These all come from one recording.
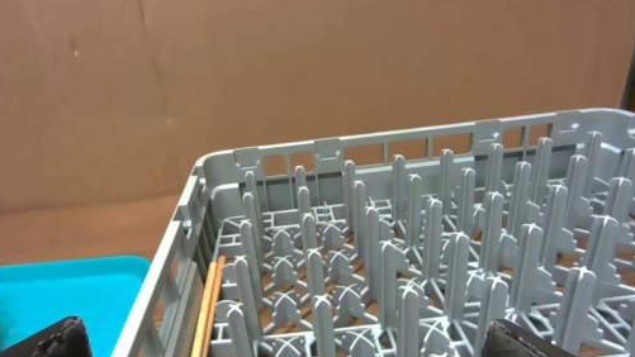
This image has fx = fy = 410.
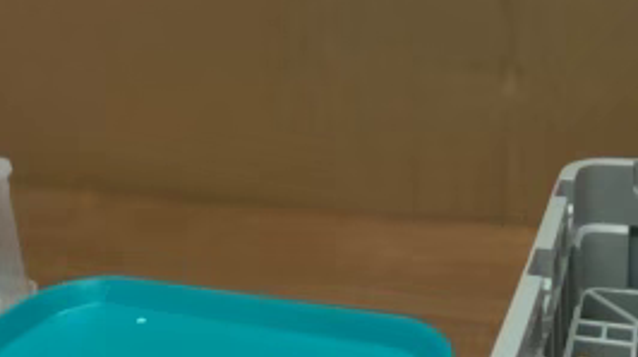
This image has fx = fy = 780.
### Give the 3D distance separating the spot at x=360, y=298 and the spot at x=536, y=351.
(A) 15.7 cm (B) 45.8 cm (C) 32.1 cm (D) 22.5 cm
D

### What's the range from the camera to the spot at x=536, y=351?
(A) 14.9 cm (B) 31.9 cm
B

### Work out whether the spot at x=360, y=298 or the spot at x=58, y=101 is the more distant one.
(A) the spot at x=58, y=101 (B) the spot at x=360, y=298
A

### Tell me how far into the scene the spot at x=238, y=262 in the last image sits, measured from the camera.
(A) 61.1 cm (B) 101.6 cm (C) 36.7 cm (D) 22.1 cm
A

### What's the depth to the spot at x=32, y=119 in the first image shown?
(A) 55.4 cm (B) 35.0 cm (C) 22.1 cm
A

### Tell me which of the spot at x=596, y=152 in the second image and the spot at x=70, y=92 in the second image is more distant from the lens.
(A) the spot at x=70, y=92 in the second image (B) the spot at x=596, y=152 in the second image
A

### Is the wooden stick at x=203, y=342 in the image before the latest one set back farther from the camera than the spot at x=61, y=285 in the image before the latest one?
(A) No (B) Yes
A

